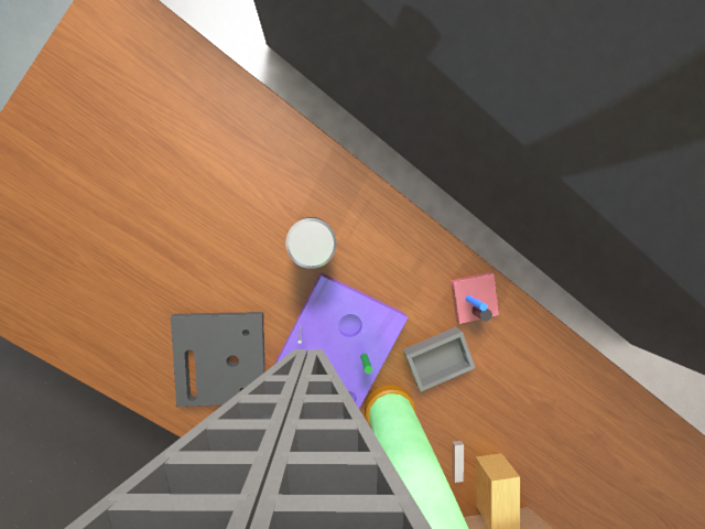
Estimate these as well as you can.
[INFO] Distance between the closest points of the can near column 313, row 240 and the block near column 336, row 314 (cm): 3 centimeters
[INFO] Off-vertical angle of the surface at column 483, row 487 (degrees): 0°
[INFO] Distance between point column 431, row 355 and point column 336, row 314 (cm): 19 centimeters
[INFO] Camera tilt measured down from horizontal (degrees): 80°
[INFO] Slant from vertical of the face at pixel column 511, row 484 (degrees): 89°
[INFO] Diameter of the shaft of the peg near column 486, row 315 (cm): 2 centimeters
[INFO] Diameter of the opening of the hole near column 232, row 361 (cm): 2 centimeters
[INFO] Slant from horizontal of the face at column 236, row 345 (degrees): 0°
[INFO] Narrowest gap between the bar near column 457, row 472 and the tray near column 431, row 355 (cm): 14 centimeters
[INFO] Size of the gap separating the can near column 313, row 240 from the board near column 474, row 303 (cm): 22 centimeters
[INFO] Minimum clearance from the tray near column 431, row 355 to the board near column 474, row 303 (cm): 1 centimeter
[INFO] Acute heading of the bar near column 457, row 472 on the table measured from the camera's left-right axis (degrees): 88°
